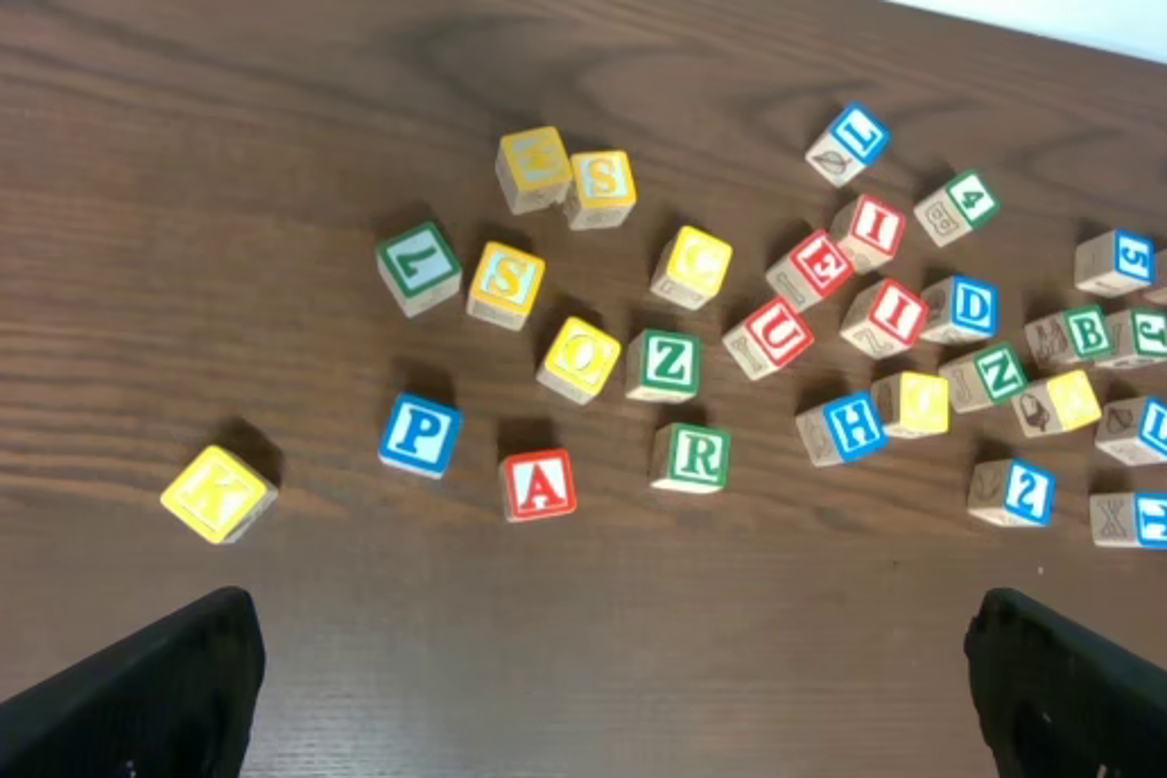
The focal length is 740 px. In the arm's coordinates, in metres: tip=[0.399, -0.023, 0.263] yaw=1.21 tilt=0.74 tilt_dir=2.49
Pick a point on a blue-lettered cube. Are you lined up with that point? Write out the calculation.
Blue-lettered cube: at (426, 424)
Where the gripper would land if it went straight down: (457, 578)
Error right in the picture ≈ -0.020 m
Error up in the picture ≈ 0.067 m
Picture right, in the arm's axes = (cos(yaw), sin(yaw)) = (cos(1.21), sin(1.21)) = (0.353, 0.936)
Picture up, in the arm's axes = (-sin(yaw), cos(yaw)) = (-0.936, 0.353)
Move = error right × picture right + error up × picture up = -0.020 × (0.353, 0.936) + 0.067 × (-0.936, 0.353) = (-0.070, 0.005) m
New position = tip + move = (0.399, -0.023) + (-0.070, 0.005) = (0.329, -0.018) m
Length of the move = √((-0.070)² + 0.005²) = 0.070 m
Lined up (within 0.02 m)? 0.070 ≥ 0.02, so no
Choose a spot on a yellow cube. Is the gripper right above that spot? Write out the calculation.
Yellow cube: at (509, 270)
Where the gripper would land if it went straight down: (457, 578)
Error right in the picture ≈ 0.014 m
Error up in the picture ≈ 0.143 m
Picture right, in the arm's axes = (cos(yaw), sin(yaw)) = (cos(1.21), sin(1.21)) = (0.353, 0.936)
Picture up, in the arm's axes = (-sin(yaw), cos(yaw)) = (-0.936, 0.353)
Move = error right × picture right + error up × picture up = 0.014 × (0.353, 0.936) + 0.143 × (-0.936, 0.353) = (-0.129, 0.064) m
New position = tip + move = (0.399, -0.023) + (-0.129, 0.064) = (0.270, 0.041) m
Length of the move = √((-0.129)² + 0.064²) = 0.144 m
Lined up (within 0.02 m)? 0.144 ≥ 0.02, so no
